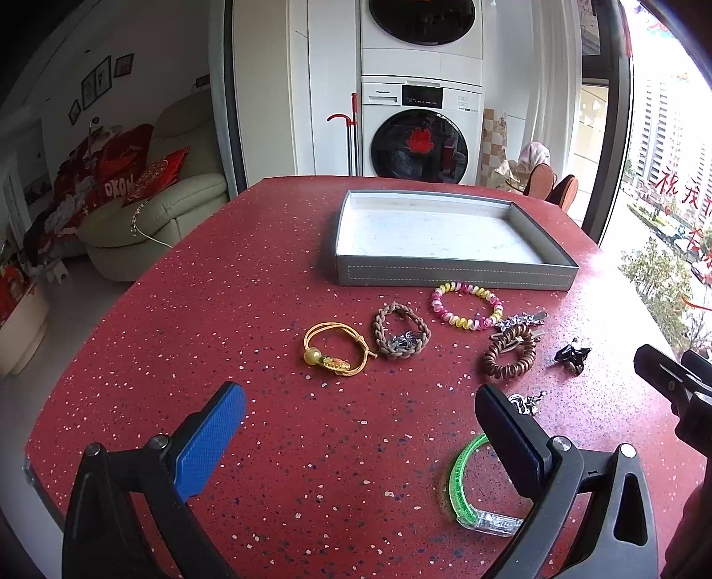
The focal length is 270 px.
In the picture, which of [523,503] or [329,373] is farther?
[329,373]

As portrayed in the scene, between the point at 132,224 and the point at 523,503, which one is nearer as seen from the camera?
the point at 523,503

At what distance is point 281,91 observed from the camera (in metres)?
0.849

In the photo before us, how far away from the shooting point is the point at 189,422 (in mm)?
73

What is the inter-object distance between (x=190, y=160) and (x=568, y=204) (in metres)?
1.912

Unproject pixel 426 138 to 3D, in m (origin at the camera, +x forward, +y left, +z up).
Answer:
(1.152, -0.331, 0.820)

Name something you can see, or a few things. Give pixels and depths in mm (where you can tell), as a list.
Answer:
- pink-and-yellow bead bracelet (467, 305)
- tray (454, 272): 268 mm
- yellow cord bracelet (336, 350)
- green bangle (467, 486)
- small silver charm (527, 401): 170 mm
- red worktop (276, 276): 302 mm

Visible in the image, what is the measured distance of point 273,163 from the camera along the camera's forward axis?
1.081m

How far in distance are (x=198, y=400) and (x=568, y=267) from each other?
1.322 feet

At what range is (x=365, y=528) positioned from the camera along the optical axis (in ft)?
0.391

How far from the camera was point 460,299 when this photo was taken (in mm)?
267

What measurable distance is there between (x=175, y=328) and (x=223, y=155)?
1195 mm

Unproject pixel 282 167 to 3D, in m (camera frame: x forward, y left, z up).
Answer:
(1.093, 0.343, 0.618)

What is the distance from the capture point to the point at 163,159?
3.710 ft

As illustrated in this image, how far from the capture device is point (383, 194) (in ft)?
1.377

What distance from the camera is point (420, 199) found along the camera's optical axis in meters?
0.421

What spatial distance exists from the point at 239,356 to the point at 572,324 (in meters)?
0.336

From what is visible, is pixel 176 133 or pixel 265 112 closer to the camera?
pixel 265 112
